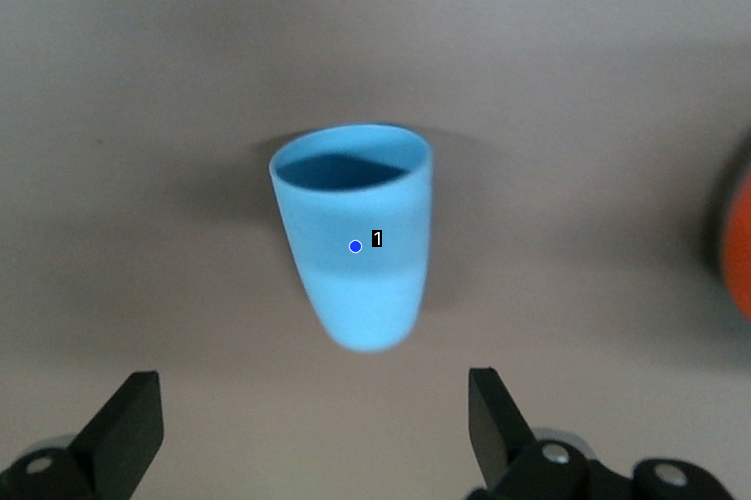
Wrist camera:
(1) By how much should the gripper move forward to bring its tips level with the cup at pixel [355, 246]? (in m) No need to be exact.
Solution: 0.09 m.
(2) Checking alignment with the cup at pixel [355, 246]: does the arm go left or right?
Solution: Right.
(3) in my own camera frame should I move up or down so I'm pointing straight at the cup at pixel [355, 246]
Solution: Up.
